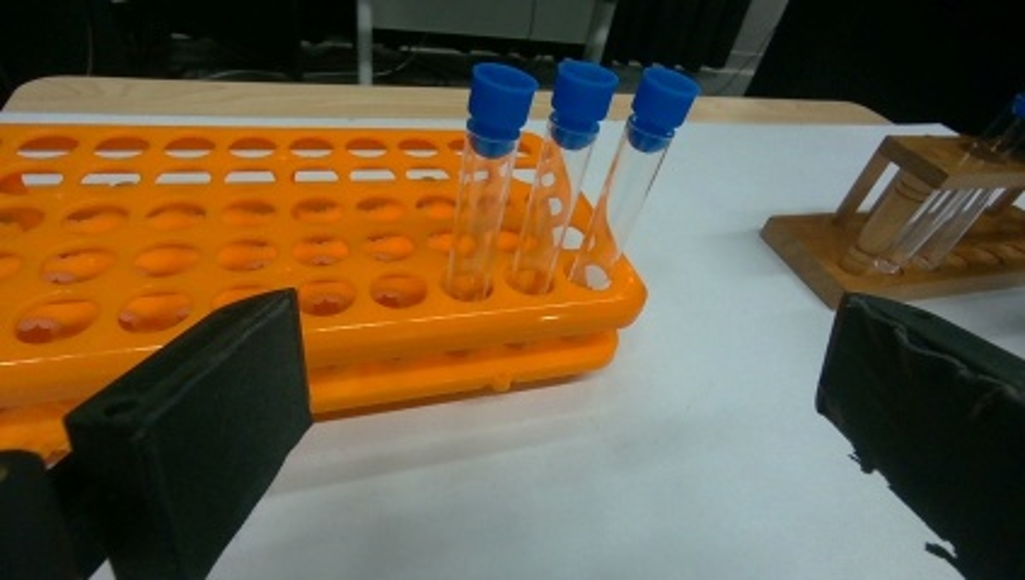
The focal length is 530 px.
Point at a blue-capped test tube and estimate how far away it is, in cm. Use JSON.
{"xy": [586, 80], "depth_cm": 13.5}
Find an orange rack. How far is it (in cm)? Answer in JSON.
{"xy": [168, 221], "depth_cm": 17.8}
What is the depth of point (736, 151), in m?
0.412
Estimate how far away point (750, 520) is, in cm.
18.4
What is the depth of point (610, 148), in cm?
37.6
